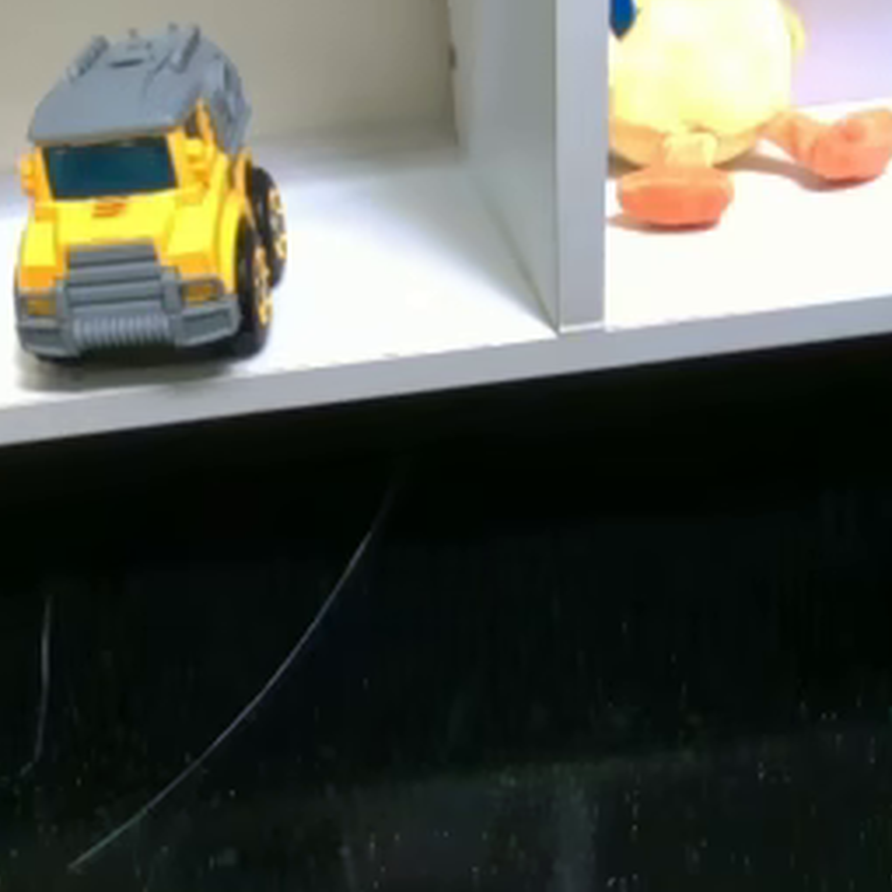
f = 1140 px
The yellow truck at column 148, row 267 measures 68 mm across.
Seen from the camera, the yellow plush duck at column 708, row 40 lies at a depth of 340 mm.
